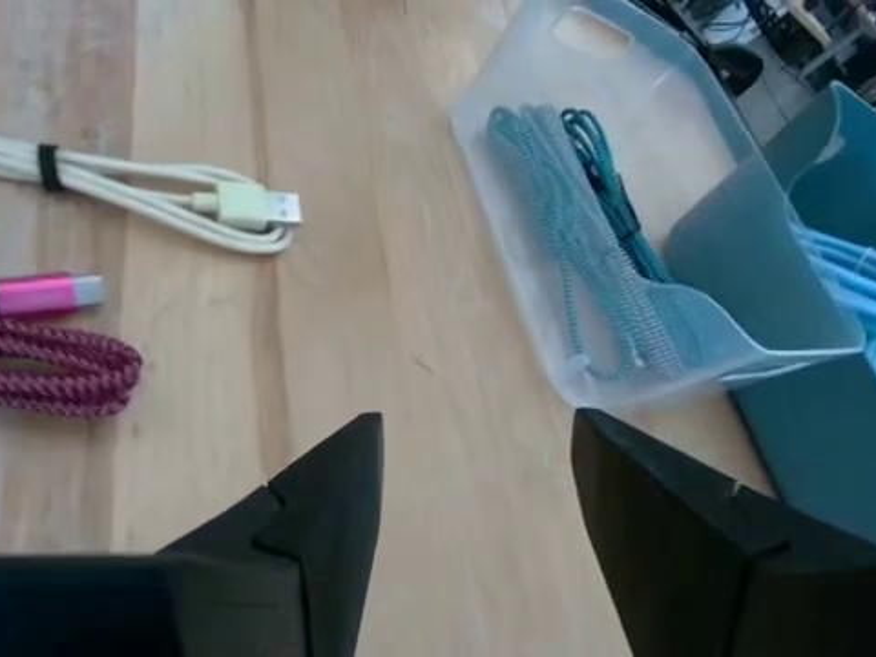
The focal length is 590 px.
three-part end effector move to the teal bin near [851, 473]:
right: 7.8 in, down: 4.3 in and forward: 5.8 in
